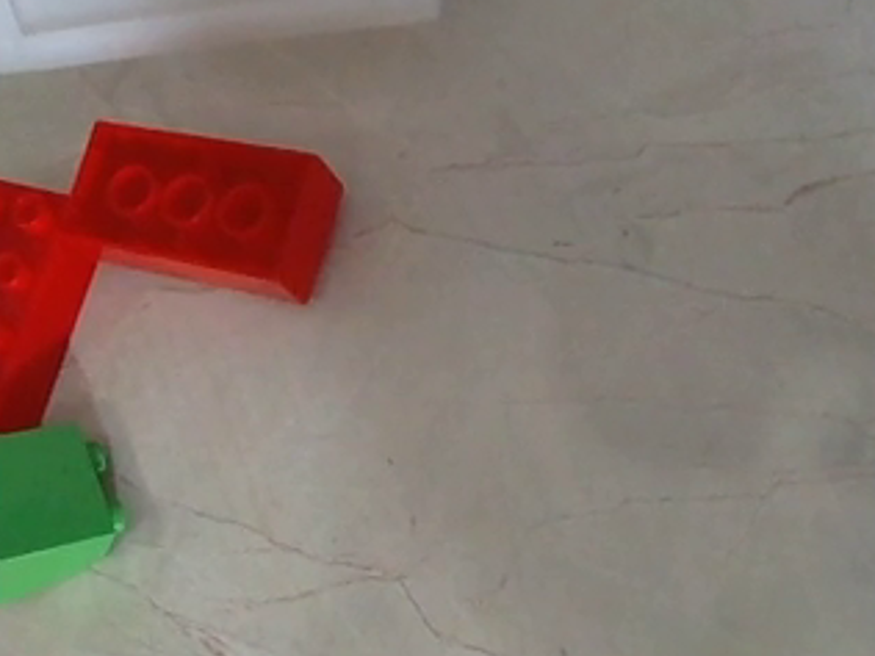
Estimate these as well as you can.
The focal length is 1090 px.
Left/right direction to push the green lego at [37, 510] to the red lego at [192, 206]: right.
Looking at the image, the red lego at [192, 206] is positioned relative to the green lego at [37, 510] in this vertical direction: up.
